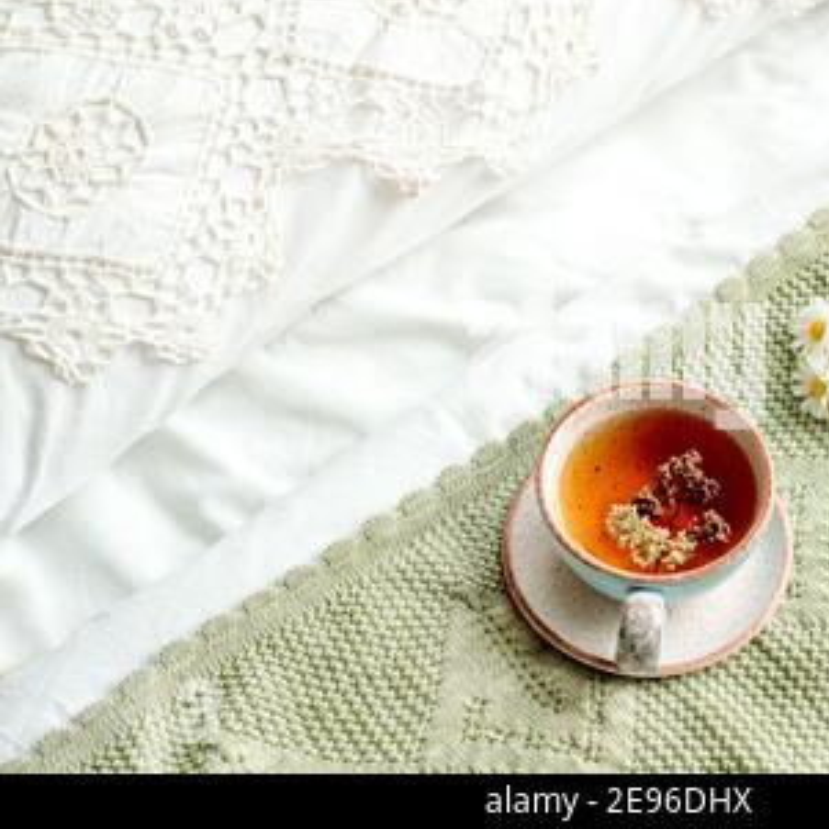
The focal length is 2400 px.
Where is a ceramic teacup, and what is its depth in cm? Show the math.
Position in the image: (648, 585)
Endpoints: (634, 673), (662, 381)
Size in the image = √((662 − 634)² + (673 − 381)²) = 293 px
Actual size ≈ 13.7 cm
Distance from the camera = focal length × actual size / size in the image = 2400 × 13.7 / 293 = 112.2 cm
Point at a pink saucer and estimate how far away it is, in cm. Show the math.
Position in the image: (601, 615)
Endpoints: (508, 585), (778, 607)
Size in the image = √((778 − 508)² + (607 − 585)²) = 271 px
Actual size ≈ 13.2 cm
Distance from the camera = focal length × actual size / size in the image = 2400 × 13.2 / 271 = 116.9 cm
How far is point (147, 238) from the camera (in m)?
1.194
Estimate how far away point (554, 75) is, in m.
1.282
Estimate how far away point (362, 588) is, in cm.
118.8
